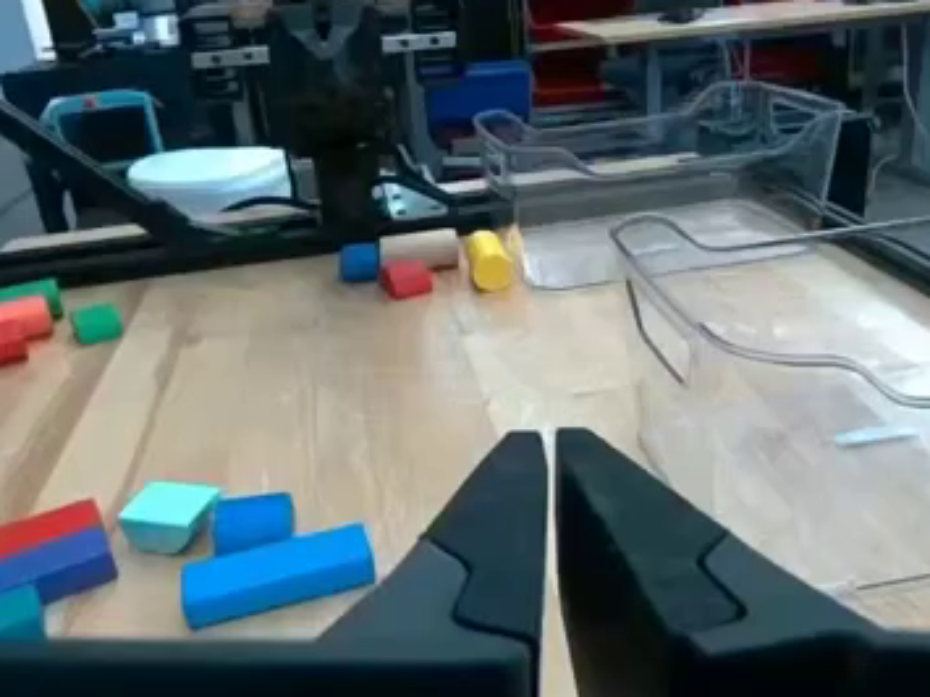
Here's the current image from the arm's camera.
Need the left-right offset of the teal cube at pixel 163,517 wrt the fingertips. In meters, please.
Roughly 0.144 meters left for the teal cube at pixel 163,517.
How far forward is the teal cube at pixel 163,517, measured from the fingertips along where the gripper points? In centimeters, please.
22.1 centimeters more.
